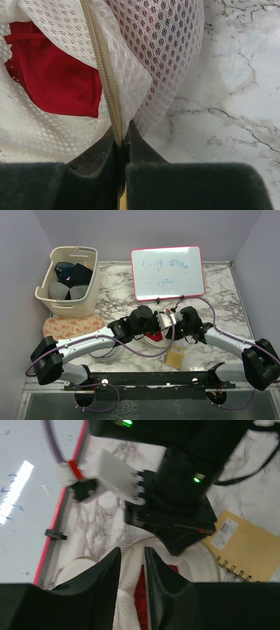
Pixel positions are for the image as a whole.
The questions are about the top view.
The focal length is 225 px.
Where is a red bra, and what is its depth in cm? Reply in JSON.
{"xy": [58, 81], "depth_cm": 18.8}
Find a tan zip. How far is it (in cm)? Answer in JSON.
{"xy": [99, 58], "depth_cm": 11.5}
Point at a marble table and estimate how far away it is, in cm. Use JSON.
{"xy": [275, 74], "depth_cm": 13.8}
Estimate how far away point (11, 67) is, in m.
0.20
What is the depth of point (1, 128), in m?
0.20
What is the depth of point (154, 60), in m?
0.14
